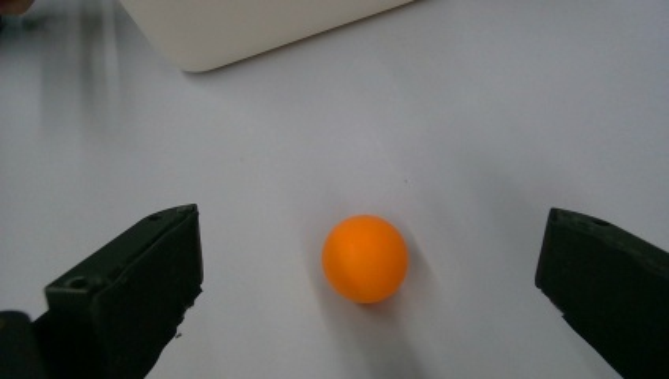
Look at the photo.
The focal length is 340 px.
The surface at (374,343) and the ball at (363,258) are 4.7 centimeters apart.
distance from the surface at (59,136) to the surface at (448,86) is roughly 29.1 centimeters
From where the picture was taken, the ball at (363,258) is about 14.6 centimeters away.
